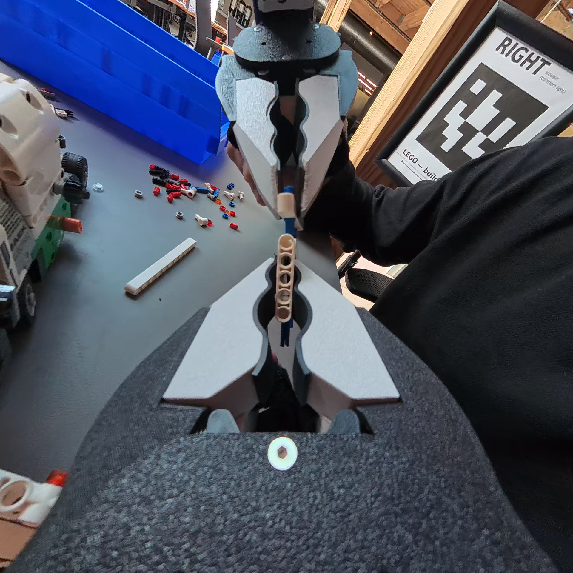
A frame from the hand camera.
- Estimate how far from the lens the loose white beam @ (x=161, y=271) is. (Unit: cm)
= 19.8
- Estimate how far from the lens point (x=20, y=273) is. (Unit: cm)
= 11.2
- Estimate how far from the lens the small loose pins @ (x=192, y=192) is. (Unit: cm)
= 29.6
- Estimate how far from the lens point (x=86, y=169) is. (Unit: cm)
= 21.6
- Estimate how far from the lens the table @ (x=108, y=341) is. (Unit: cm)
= 15.0
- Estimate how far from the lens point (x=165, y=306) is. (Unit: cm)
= 18.5
